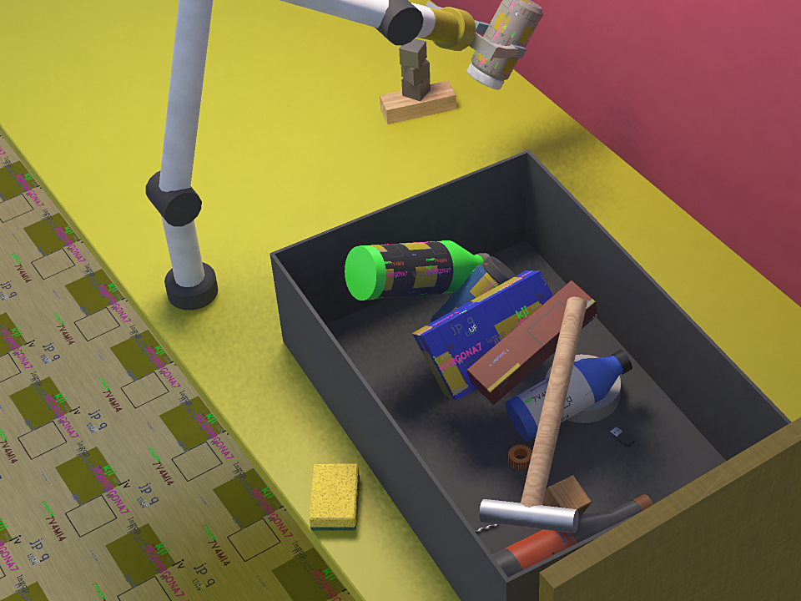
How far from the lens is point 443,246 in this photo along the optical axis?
6.723 ft

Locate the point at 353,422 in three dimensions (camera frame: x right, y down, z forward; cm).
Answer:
(-6.0, 15.7, 200.8)

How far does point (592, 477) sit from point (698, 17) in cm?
68.9

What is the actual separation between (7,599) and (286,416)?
1.10 m

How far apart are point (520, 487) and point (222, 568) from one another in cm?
112.1

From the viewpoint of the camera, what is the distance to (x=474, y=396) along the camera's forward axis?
2.09 metres

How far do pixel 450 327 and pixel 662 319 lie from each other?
0.28 meters

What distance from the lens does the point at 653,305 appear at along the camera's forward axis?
2.01m

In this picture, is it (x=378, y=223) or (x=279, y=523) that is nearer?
(x=378, y=223)

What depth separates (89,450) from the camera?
124.96 inches

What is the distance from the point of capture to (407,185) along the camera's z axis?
2.40m

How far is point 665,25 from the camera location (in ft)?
7.53

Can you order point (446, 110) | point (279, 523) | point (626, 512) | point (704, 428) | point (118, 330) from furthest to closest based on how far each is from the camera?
point (118, 330) > point (279, 523) > point (446, 110) > point (704, 428) > point (626, 512)

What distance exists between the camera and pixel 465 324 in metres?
1.96

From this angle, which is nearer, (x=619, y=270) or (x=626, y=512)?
(x=626, y=512)

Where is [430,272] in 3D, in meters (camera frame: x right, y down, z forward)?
(0.038, -0.036, 2.020)

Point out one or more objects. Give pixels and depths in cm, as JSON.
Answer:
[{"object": "bottle", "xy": [408, 269], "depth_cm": 199.8}]

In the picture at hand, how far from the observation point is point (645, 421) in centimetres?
204.8
